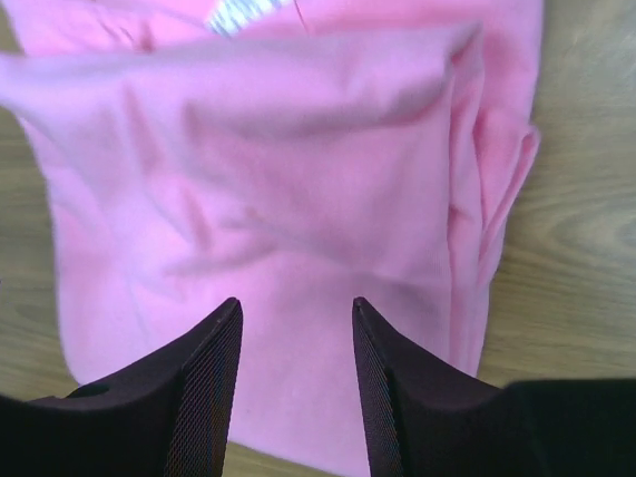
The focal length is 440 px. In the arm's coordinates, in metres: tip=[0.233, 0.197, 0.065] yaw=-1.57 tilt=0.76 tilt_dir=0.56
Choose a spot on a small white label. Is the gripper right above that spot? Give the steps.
Small white label: at (246, 2)
Going straight down, the gripper lands at: (328, 285)
Gap right in the picture: about -0.044 m
Gap up in the picture: about 0.110 m
Picture right, in the arm's axes = (cos(yaw), sin(yaw)) = (cos(-1.57), sin(-1.57)) = (0.001, -1.000)
Picture up, in the arm's axes = (-sin(yaw), cos(yaw)) = (1.000, 0.001)
Move = gap right * picture right + gap up * picture up = -0.044 * (0.001, -1.000) + 0.110 * (1.000, 0.001) = (0.110, 0.044) m
Goal = tip + move = (0.233, 0.197) + (0.110, 0.044) = (0.343, 0.241) m
Length of the move = sqrt(0.110^2 + 0.044^2) = 0.118 m
Lined up (within 0.02 m)? 0.118 >= 0.02, so no
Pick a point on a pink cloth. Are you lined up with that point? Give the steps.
Pink cloth: at (303, 164)
Going straight down, the gripper lands at: (328, 285)
Gap right in the picture: about -0.008 m
Gap up in the picture: about 0.046 m
Picture right, in the arm's axes = (cos(yaw), sin(yaw)) = (cos(-1.57), sin(-1.57)) = (0.001, -1.000)
Picture up, in the arm's axes = (-sin(yaw), cos(yaw)) = (1.000, 0.001)
Move = gap right * picture right + gap up * picture up = -0.008 * (0.001, -1.000) + 0.046 * (1.000, 0.001) = (0.046, 0.008) m
Goal = tip + move = (0.233, 0.197) + (0.046, 0.008) = (0.279, 0.205) m
Length of the move = sqrt(0.046^2 + 0.008^2) = 0.047 m
Lined up (within 0.02 m)? 0.047 >= 0.02, so no
